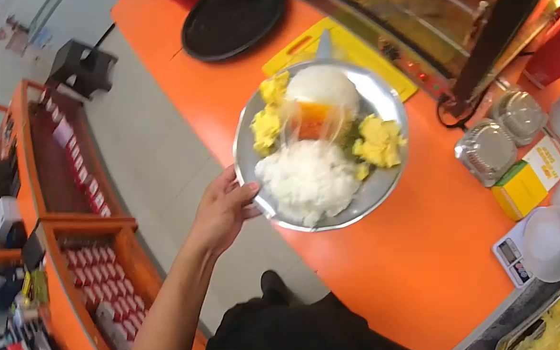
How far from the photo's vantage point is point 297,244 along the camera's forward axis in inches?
35.63

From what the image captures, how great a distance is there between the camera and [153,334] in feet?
1.079

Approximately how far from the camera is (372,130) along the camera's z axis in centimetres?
33.7

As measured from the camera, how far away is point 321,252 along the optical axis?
0.830 metres

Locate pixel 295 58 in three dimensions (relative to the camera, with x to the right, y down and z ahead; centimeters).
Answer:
(3.1, -32.2, 76.1)

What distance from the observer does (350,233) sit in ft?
2.509

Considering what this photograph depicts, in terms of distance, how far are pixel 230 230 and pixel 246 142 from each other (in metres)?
0.123

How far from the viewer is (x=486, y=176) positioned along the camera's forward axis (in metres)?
0.527

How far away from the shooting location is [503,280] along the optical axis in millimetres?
505

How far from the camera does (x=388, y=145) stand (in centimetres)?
32.7

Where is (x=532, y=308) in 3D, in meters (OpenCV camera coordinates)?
(0.583, 0.301, 0.439)

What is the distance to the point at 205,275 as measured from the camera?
1.225 feet

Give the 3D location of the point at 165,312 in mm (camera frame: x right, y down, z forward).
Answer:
(-159, 172, 336)
